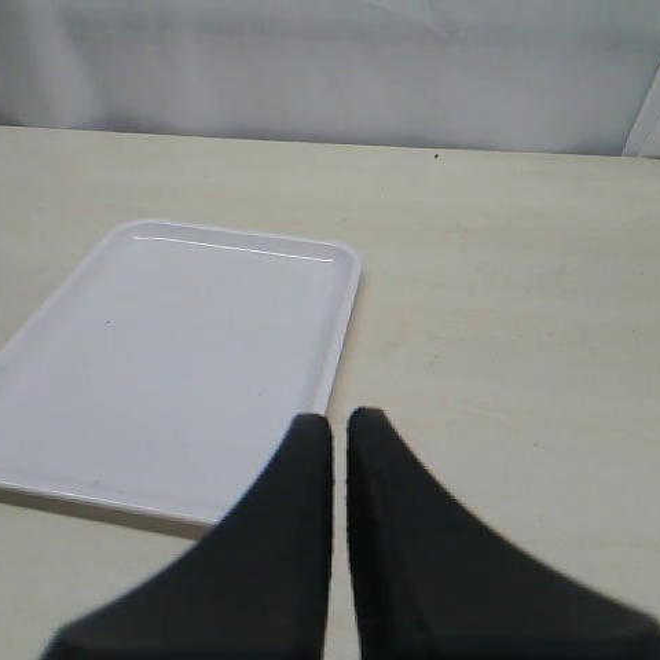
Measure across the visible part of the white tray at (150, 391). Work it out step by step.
Physical span ≈ 19.5 cm
Edges: (14, 338), (327, 394)
Span in the image = √((327 − 14)² + (394 − 338)²) = 318 px
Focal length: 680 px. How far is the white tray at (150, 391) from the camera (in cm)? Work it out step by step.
Distance from the camera = focal length × physical span / span in the image = 680 × 19.5 / 318 = 41.7 cm
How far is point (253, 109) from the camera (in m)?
0.686
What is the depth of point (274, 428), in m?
0.372
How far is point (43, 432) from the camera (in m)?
0.365
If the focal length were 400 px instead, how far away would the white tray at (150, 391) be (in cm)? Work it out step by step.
Distance from the camera = focal length × physical span / span in the image = 400 × 19.5 / 318 = 24.5 cm
